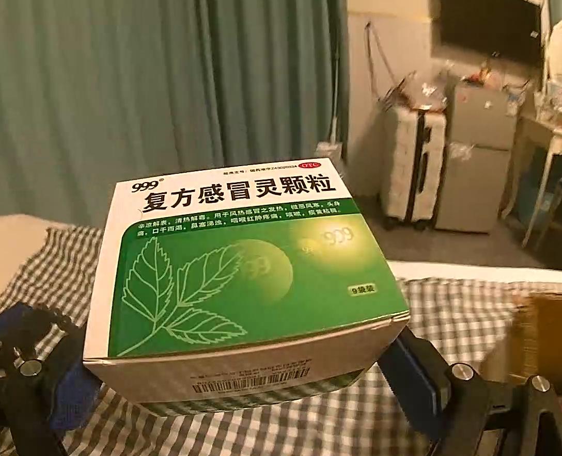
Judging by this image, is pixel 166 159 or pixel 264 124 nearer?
pixel 166 159

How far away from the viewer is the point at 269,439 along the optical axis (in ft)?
0.782

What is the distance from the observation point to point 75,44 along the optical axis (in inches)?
30.88

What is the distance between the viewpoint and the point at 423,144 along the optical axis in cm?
137.8

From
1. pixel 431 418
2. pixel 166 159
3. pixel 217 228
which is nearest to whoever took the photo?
pixel 431 418

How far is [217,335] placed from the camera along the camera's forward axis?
76mm

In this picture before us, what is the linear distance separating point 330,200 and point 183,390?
0.080 metres

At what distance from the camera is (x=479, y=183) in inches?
55.68

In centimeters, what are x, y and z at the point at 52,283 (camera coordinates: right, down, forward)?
(-34.8, 9.1, 39.6)

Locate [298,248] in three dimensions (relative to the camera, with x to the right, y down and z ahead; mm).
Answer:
(5, 6, 95)

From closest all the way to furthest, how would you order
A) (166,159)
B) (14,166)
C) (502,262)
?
1. (14,166)
2. (502,262)
3. (166,159)

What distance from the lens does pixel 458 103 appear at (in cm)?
126.4

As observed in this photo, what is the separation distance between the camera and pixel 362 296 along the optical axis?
0.085 meters

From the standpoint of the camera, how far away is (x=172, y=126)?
162.0cm

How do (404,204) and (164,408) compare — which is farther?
(404,204)

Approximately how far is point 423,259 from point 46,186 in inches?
61.30

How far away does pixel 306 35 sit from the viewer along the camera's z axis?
1.611 metres

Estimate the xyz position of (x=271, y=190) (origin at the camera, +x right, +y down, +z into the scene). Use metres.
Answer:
(-0.003, -0.013, 0.111)

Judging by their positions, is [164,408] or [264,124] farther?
[264,124]

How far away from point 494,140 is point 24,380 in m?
1.752

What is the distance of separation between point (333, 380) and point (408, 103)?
1.567 m

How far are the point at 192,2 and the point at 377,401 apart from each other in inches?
81.16

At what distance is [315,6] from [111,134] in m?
1.340
